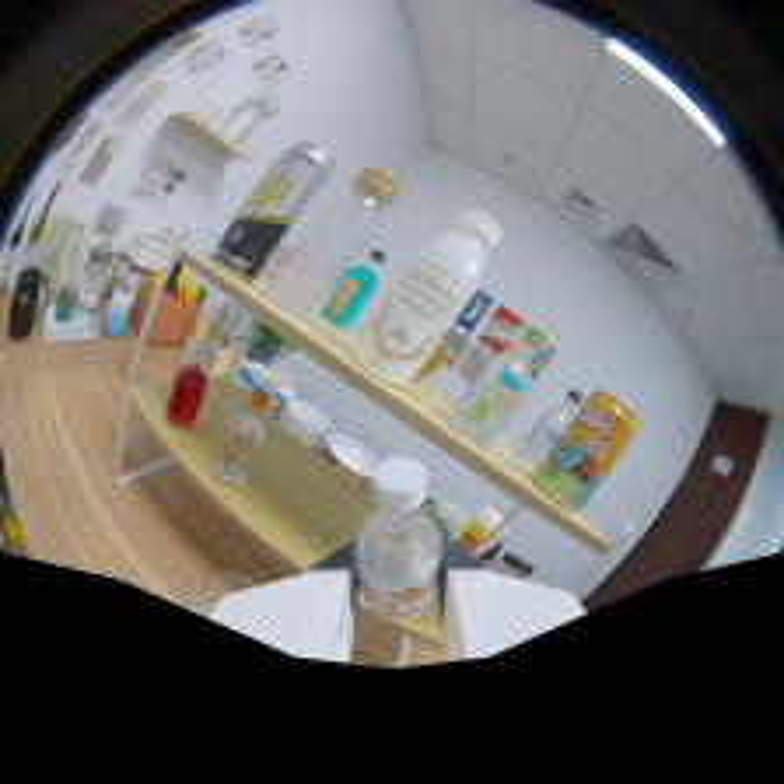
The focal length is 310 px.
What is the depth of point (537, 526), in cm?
200.8
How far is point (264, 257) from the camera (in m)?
0.24
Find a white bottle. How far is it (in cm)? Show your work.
Pixel: (425, 302)
Edge pixels: (403, 274), (457, 313)
Span in the image = √((457 - 403)² + (313 - 274)²) = 67 px
True span ≈ 4.7 cm
Distance = focal length · true span / span in the image = 310 · 4.7 / 67 = 21.7 cm
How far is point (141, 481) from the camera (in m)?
0.32
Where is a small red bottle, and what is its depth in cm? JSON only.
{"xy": [190, 390], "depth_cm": 25.6}
